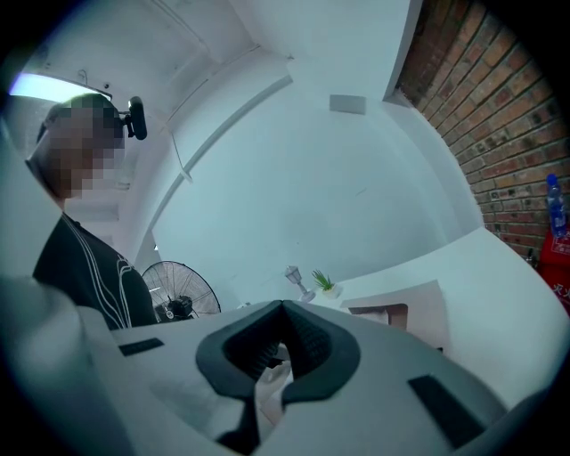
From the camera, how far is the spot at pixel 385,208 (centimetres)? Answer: 63.4 cm
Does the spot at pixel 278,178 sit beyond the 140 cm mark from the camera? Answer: no
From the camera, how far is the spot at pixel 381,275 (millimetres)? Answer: 400 mm
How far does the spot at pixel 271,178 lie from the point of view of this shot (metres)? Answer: 0.809 m
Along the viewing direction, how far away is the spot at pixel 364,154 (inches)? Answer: 25.3 in
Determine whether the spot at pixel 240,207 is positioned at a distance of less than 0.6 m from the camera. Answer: no
